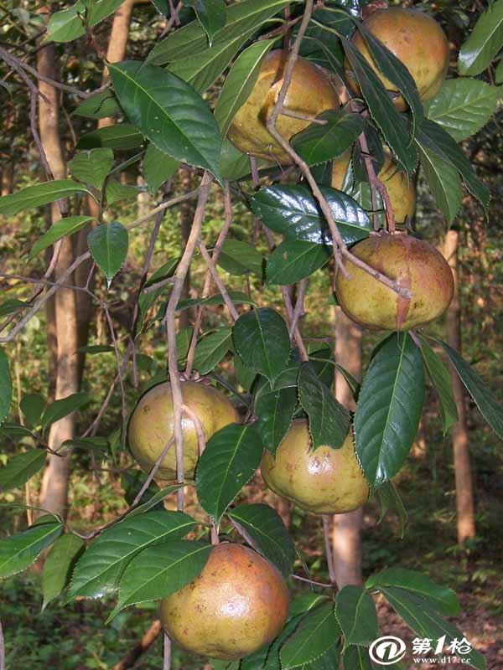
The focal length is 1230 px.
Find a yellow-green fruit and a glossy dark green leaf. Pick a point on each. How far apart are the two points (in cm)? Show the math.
Yellow-green fruit: at (227, 605), depth ≈ 81.3 cm
Glossy dark green leaf: at (390, 408), depth ≈ 89.8 cm
Offset across the image ≈ 17.2 cm
Depth offset = 89.8 − 81.3 = 8.5 cm
Total distance = √(offset across the image² + depth offset²) = √(17.2² + 8.5²) = 19.2 cm
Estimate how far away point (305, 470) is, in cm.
92.5
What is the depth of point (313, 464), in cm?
92.7
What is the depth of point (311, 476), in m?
0.924
